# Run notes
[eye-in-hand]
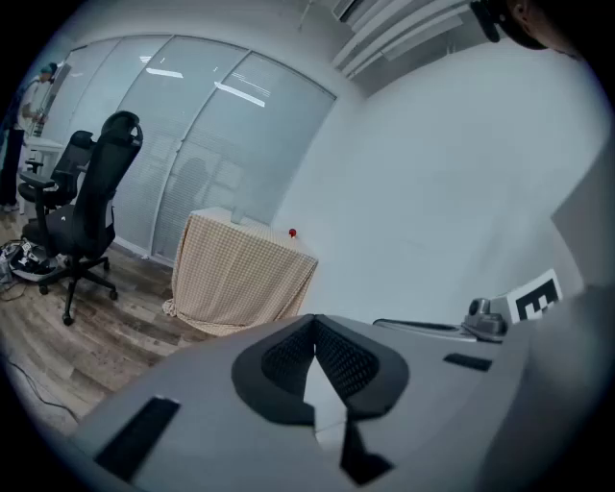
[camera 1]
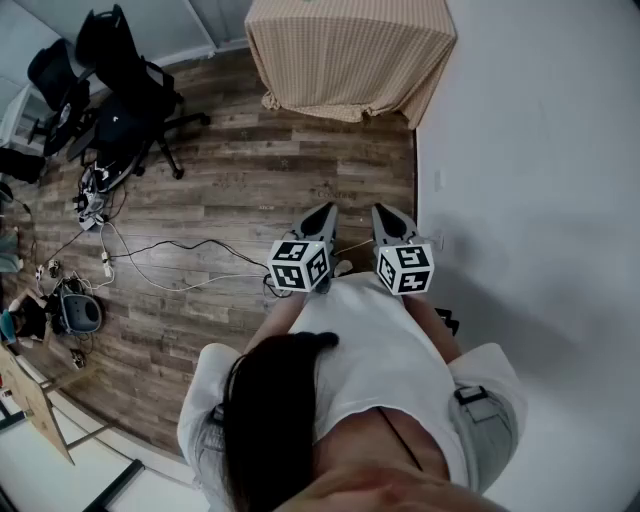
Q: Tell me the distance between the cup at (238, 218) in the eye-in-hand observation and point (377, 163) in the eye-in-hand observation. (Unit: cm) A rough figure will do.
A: 85
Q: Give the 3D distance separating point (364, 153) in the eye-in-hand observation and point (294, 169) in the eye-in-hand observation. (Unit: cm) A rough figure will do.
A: 72
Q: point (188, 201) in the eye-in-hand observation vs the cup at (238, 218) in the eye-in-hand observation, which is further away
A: point (188, 201) in the eye-in-hand observation
